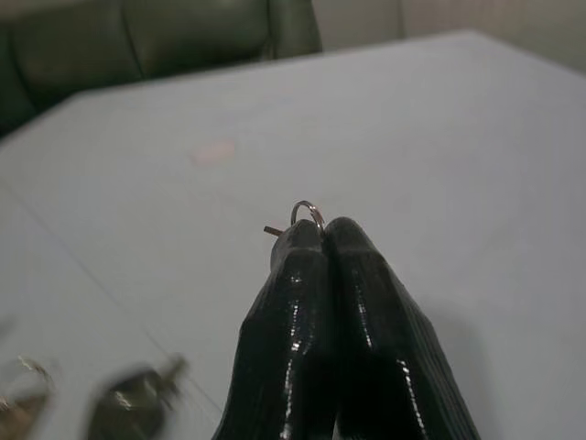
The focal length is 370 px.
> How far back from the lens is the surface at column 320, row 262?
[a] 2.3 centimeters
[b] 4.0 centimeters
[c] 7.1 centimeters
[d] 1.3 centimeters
[c]
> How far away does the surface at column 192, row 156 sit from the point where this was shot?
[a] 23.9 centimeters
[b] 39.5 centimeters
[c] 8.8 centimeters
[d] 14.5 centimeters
[b]
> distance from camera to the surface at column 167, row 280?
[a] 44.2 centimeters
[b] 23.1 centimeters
[b]
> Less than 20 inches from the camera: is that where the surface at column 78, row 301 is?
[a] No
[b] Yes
[b]
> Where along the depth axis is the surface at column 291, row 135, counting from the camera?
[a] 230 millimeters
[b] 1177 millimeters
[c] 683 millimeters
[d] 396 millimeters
[d]
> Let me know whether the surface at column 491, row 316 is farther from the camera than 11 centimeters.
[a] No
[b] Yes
[b]
